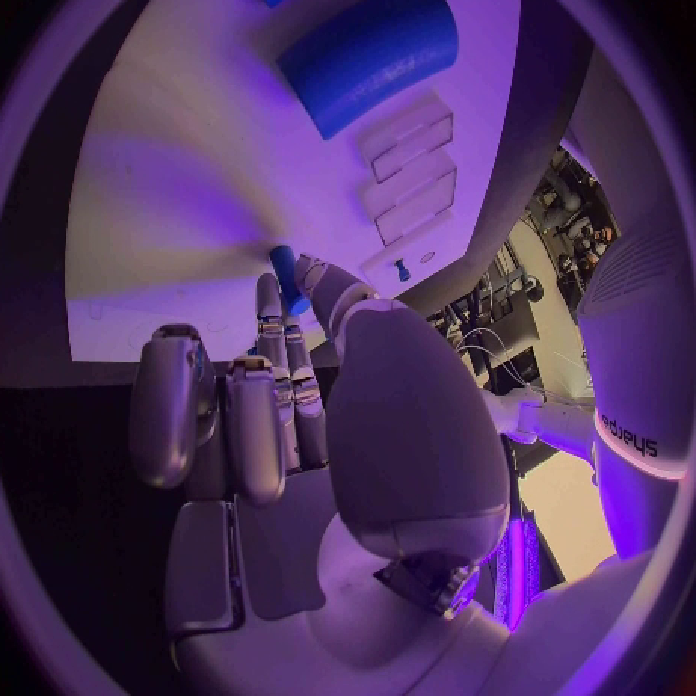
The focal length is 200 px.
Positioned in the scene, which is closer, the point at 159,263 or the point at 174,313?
the point at 159,263

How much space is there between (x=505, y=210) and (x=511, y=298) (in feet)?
4.801

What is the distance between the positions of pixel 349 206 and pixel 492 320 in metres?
1.634

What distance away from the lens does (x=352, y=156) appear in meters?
0.100

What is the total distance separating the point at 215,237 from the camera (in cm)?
10.1

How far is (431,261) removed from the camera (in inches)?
10.87

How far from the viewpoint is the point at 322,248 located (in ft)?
0.534

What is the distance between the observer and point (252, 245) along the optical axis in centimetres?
12.3

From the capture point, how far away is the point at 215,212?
0.288 feet

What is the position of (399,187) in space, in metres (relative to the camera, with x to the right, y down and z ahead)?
(0.035, -0.085, 0.117)

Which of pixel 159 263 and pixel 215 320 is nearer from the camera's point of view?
pixel 159 263

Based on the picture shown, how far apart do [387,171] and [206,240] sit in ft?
0.380

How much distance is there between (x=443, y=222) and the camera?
189 millimetres

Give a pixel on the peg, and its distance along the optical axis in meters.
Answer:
[287,272], 0.122 meters

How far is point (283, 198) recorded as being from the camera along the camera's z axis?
105mm

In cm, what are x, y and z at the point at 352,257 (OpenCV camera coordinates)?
(0.5, -7.2, 19.5)

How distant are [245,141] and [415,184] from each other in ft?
0.346
